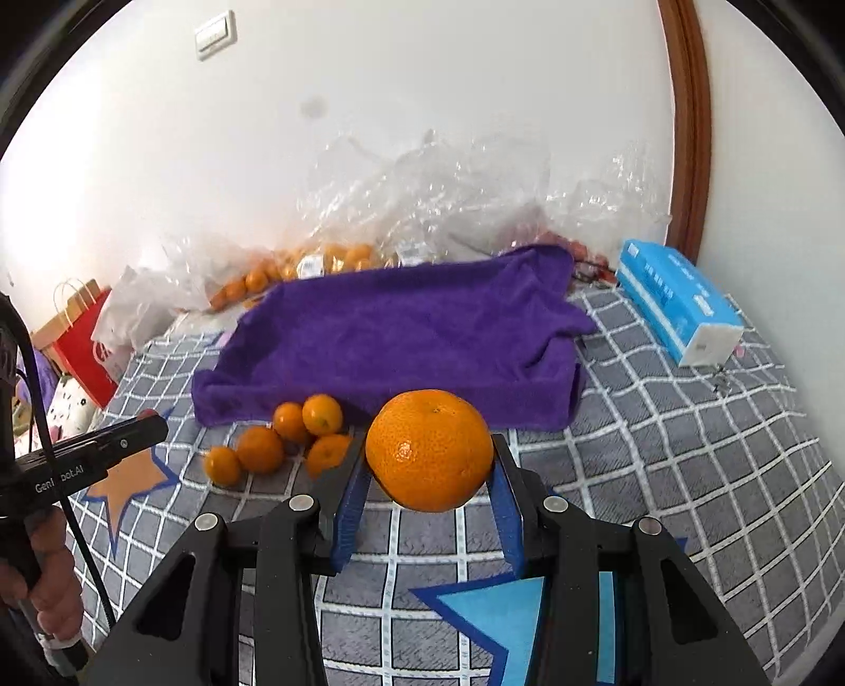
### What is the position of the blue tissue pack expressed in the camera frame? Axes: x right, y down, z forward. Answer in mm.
(233, -34, 215)

